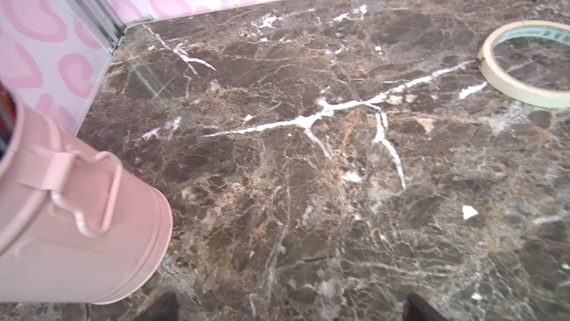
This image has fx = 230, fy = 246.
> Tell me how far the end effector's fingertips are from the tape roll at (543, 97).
246 mm
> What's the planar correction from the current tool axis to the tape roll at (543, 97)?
right 203 mm, up 55 mm
